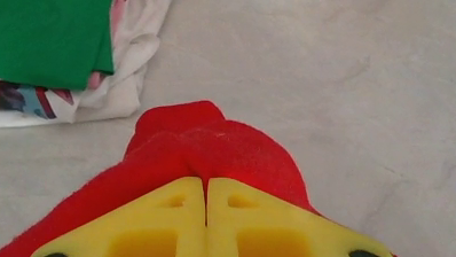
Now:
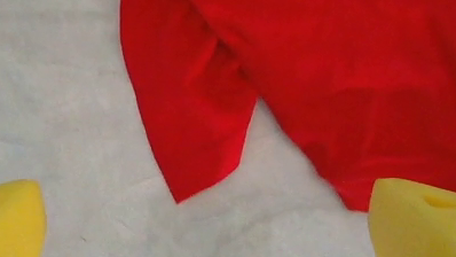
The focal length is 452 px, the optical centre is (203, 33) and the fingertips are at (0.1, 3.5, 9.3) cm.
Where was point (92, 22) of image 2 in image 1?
[73, 164]
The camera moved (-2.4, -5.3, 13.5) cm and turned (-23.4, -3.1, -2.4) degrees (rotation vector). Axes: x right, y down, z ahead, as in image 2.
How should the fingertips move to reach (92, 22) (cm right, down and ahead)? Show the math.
In image 1: (73, 164)
Lens distortion: small
Corrected for the turn = (73, 164) rotated by (23.4, 3.1, 2.4) degrees = (101, -30)
Disparity in y = -30 - 22 = -52 px
Pixels from centre = -30 - 33 = -63 px
Depth = (focal length · move down - pixels from centre · move ahead) / disparity = (452 · (-5.3) - (-63) · 13.5) / (-52) = (-2395.6 - (-850.5)) / (-52) = -1545.1 / (-52) = 29.7 cm
Right of the camera = (x - centre x) · depth / focal length = (92 - 203) · 29.7 / 452 = -7.3 cm
Down from the camera = (y - centre y) · depth / focal length = (22 - 33) · 29.7 / 452 = -0.7 cm
Offset = (right, down, depth) - fingertips = (-7.3, -0.7, 29.7) - (0.1, 3.5, 9.3) = (-7.4, -4.2, 20.4) cm
Is that point where the fingertips would close? no
